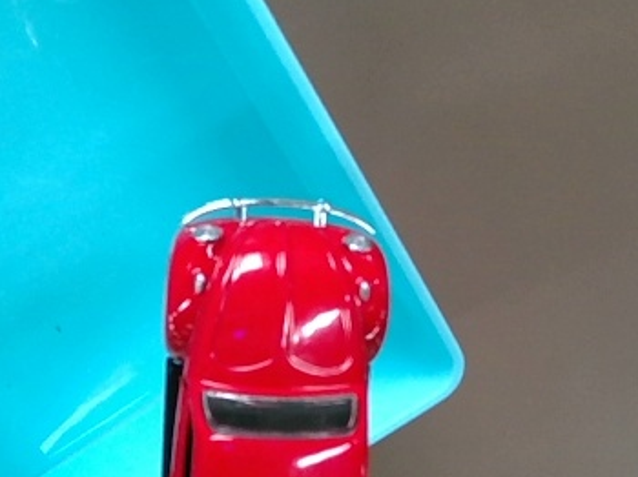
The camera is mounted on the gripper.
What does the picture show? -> A shiny red toy car with a silver bumper is seen from above over a bright turquoise tray on a brown surface.
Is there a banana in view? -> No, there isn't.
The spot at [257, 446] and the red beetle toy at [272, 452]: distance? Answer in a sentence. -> I get 0.1 inches.
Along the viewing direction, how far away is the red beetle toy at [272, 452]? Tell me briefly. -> 4.9 inches, roughly.
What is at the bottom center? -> A red toy car
